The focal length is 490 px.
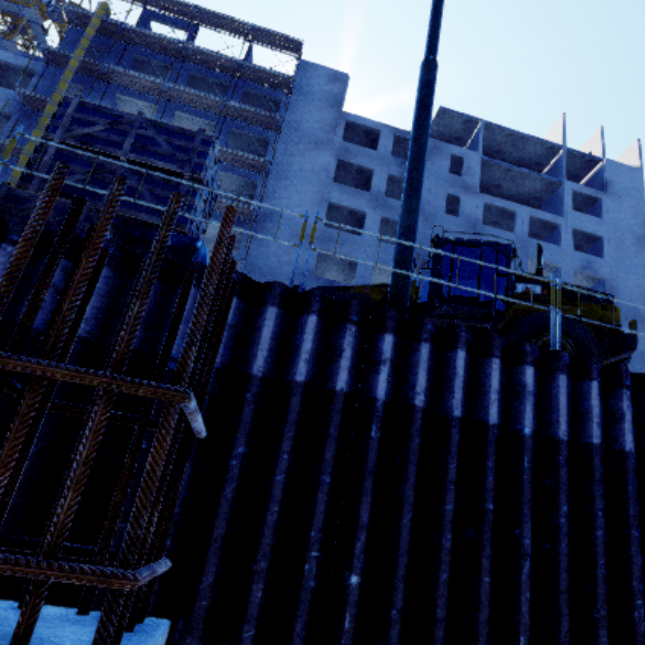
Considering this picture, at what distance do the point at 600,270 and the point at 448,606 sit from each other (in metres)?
39.7

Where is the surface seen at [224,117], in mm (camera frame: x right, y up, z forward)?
(-6876, 14701, 37107)

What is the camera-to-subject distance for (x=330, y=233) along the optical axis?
35.0m

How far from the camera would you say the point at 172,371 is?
564 cm

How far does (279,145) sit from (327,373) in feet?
112

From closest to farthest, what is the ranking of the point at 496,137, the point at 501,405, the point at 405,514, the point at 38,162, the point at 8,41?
1. the point at 405,514
2. the point at 501,405
3. the point at 38,162
4. the point at 496,137
5. the point at 8,41

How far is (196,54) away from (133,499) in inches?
1561

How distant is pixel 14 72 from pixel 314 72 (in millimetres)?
21314

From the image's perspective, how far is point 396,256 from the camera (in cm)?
762

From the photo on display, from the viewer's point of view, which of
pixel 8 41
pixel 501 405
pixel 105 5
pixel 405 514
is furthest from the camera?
pixel 8 41

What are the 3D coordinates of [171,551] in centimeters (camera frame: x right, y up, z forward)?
(-150, -232, 493)

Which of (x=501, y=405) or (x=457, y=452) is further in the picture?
(x=501, y=405)

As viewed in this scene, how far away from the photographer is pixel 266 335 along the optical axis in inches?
234

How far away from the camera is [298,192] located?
118ft

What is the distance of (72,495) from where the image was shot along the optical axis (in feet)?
3.54

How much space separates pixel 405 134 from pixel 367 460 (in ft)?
127

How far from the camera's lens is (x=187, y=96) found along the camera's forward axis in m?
36.3

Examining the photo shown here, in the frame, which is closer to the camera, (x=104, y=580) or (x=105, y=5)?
(x=104, y=580)

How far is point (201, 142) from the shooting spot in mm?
8015

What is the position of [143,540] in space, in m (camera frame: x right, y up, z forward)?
(-0.43, -0.53, 1.19)

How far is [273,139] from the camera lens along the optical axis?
37392 mm

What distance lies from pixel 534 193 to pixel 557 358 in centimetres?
4139

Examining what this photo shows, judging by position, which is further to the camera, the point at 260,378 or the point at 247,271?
the point at 247,271
